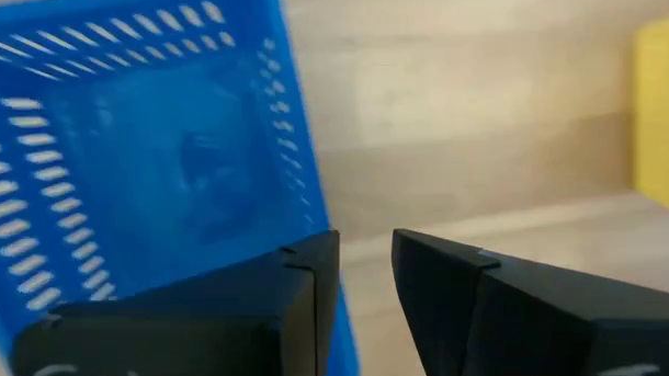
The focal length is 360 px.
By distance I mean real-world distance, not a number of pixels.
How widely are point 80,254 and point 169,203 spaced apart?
0.043 metres

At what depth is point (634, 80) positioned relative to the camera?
7.71 inches

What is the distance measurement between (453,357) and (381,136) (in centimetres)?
12.5

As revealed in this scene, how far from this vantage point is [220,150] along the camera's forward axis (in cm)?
16.8

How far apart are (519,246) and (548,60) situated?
103mm

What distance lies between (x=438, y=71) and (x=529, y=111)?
57 millimetres

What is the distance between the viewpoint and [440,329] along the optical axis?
74 mm

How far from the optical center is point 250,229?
17.8 cm

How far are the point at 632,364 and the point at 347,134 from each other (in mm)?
147

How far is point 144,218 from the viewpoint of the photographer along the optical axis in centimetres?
16.8

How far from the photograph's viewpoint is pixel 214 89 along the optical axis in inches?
6.37

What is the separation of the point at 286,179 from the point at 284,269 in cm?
11.5

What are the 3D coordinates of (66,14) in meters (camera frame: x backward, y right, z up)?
(-0.105, -0.080, 0.052)

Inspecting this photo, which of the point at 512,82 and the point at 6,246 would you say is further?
the point at 512,82

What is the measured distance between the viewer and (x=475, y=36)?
0.176 m

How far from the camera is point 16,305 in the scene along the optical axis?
12.1cm

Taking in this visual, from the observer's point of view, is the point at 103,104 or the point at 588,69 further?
the point at 588,69

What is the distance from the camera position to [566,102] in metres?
0.192

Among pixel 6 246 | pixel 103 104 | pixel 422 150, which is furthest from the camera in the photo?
pixel 422 150

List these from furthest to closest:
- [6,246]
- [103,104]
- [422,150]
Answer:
[422,150]
[103,104]
[6,246]

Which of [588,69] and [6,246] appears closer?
[6,246]

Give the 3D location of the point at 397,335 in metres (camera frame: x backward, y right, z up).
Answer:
(-0.206, 0.037, -0.086)

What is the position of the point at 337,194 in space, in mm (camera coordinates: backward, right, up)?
(-181, 1, -3)
